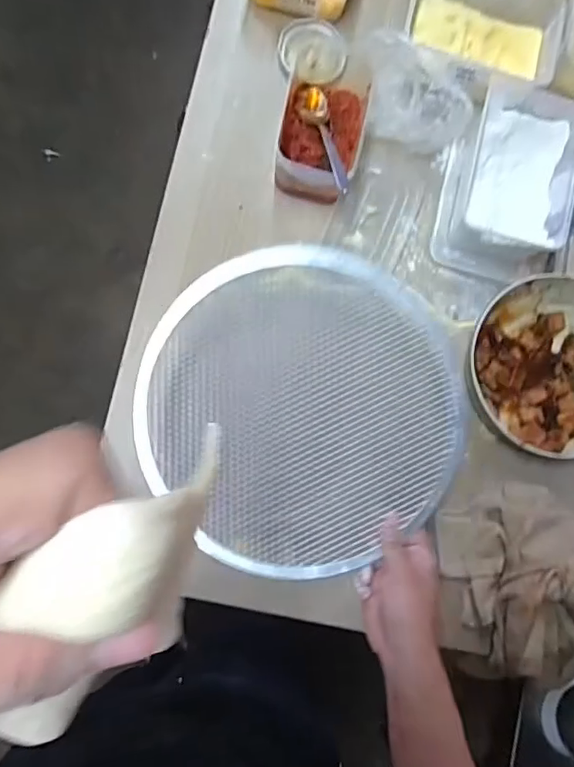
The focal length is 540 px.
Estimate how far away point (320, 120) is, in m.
0.584
